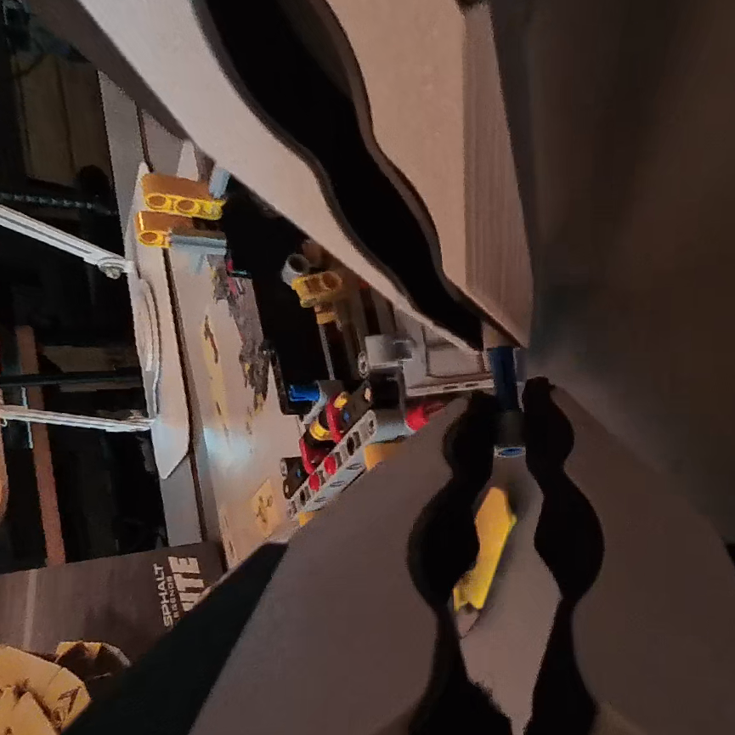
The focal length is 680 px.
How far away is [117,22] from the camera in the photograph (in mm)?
128

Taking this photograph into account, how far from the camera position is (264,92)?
125 millimetres

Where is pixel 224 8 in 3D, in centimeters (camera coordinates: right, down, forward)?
(-1.9, -5.1, 12.1)

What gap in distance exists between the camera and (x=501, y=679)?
0.178 meters

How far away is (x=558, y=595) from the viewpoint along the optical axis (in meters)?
0.156

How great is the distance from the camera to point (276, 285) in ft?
0.796

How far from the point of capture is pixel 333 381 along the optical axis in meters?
0.226

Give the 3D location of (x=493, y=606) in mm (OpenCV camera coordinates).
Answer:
(36, 69, 182)

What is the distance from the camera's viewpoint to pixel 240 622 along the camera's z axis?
84mm

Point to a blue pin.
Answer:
(506, 378)

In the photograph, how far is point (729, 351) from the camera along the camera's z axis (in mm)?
112
